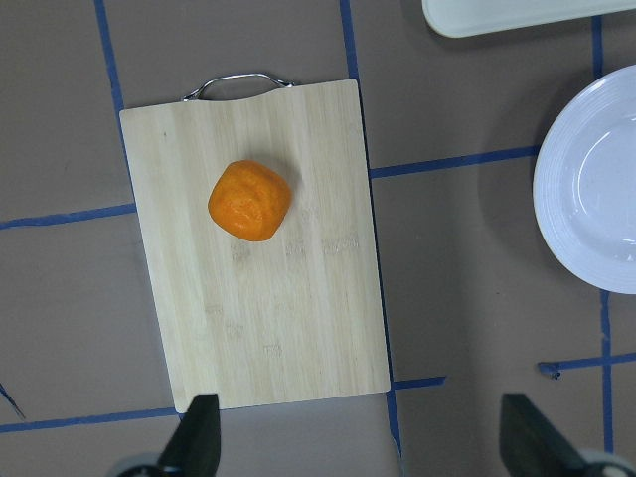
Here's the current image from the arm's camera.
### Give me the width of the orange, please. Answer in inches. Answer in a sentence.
The estimated width of the orange is 2.6 in.

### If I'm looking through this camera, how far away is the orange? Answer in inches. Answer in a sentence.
The distance between the lens and the orange is 15.8 in.

